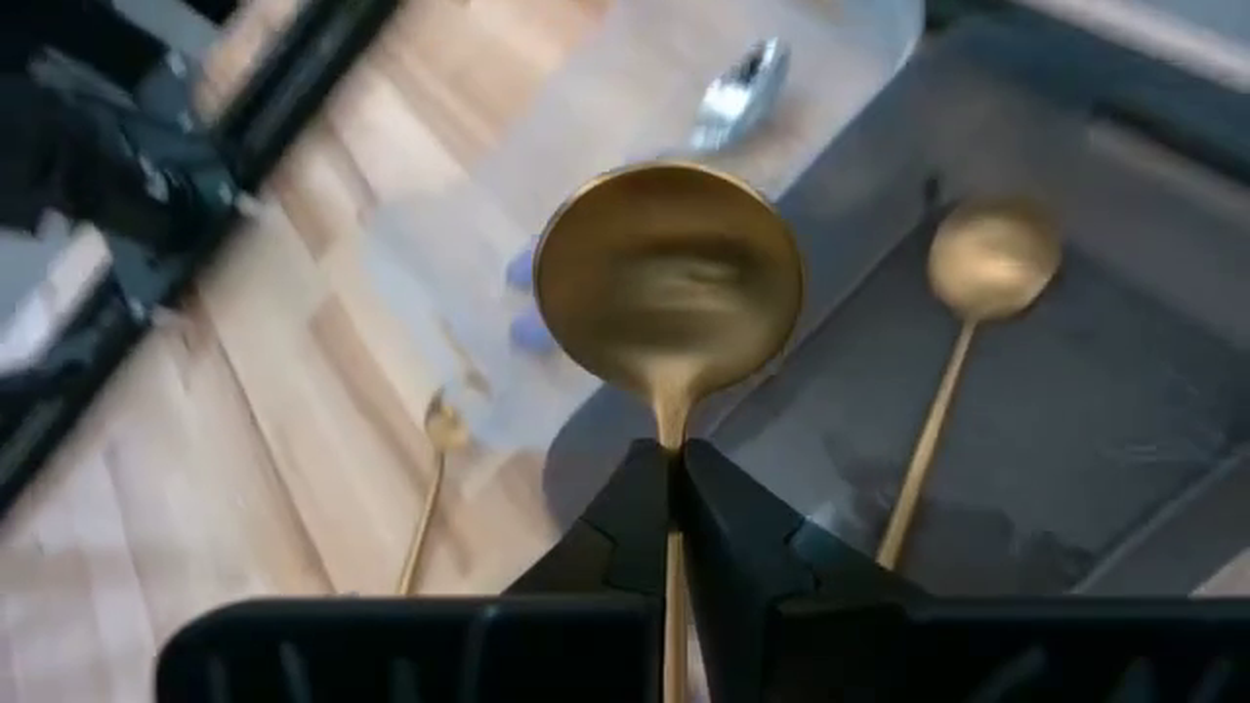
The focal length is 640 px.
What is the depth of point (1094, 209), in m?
0.212
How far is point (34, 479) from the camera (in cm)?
50.4
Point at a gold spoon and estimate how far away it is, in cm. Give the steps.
Location: (666, 260)
Endpoints: (578, 190), (756, 369)
Size in pixels = √((756 - 578)² + (369 - 190)²) = 252 px
Real size ≈ 4.1 cm
Depth = focal length × real size / size in pixels = 640 × 4.1 / 252 = 10.4 cm
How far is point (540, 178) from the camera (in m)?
0.341
